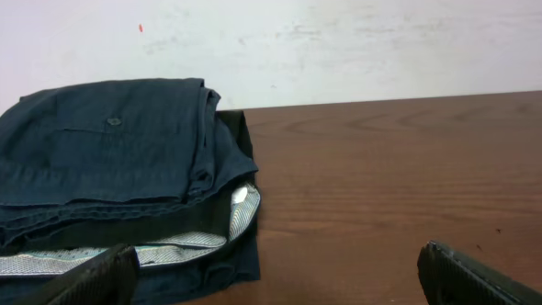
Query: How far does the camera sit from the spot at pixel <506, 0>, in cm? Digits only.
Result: 51.4
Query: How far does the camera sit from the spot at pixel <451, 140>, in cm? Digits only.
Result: 46.1
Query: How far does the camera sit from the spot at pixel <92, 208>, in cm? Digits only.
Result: 26.4
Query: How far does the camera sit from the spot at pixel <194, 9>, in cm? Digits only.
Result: 50.7
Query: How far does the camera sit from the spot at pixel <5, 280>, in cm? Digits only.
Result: 23.5
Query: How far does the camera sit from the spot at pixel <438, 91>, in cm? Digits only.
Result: 59.8
